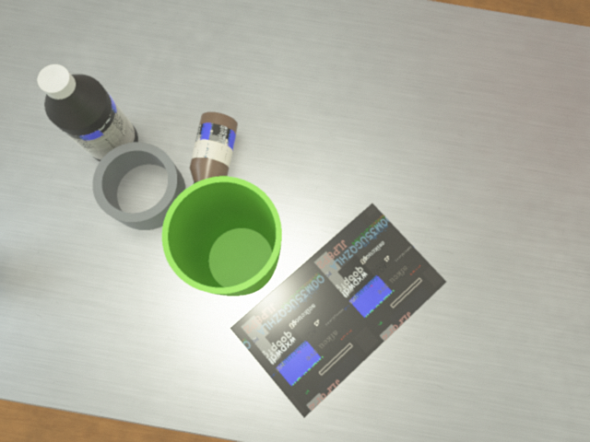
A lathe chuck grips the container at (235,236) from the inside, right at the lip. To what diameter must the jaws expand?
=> 9.1 centimeters
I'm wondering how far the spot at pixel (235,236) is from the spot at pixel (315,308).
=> 13.3 centimeters
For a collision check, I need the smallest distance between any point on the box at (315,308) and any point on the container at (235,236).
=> 1.0 centimeters
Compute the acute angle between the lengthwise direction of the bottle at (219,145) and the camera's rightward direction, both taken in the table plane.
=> 81°
